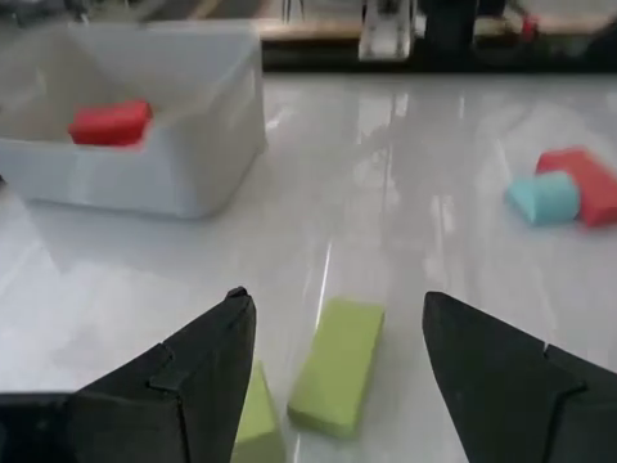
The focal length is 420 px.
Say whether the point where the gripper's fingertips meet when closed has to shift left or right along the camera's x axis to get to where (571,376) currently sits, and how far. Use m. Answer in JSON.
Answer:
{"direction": "right", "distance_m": 0.031}

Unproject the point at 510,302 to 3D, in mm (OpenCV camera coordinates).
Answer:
(107, 38, 221)

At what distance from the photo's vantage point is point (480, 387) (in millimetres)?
79

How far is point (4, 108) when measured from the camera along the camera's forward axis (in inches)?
12.48

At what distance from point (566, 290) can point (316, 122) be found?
0.24 meters

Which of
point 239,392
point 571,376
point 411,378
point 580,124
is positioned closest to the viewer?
point 571,376

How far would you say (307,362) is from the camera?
0.18 meters

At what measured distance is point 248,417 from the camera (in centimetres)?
15.7

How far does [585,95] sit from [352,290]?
30.2 centimetres

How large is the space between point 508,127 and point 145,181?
11.23 inches

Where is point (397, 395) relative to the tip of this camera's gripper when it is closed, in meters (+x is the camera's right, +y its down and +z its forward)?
(0.032, 0.055, 0.080)

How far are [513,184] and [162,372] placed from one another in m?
0.27

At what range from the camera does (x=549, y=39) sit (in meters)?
0.42

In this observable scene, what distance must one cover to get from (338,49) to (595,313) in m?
0.37

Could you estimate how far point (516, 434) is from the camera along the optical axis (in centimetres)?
6.9

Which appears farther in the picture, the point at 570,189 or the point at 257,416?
the point at 570,189

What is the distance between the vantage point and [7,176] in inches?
11.75

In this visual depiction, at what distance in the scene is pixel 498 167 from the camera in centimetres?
30.7

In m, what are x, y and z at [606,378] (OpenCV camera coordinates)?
(0.045, 0.022, 0.063)

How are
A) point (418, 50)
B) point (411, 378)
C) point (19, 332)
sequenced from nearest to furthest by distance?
point (411, 378), point (19, 332), point (418, 50)

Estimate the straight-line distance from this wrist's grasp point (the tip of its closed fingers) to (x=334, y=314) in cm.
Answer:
9.5

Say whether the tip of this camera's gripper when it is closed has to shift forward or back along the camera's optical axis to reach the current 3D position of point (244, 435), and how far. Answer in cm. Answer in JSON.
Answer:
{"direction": "forward", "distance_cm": 4.5}

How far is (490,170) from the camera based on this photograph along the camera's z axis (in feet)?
1.00

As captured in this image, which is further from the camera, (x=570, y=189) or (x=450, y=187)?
(x=450, y=187)

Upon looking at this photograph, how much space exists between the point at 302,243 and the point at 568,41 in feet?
1.14

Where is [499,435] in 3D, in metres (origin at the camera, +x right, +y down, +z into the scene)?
(0.034, 0.036, 0.073)

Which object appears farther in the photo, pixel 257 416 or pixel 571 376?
pixel 257 416
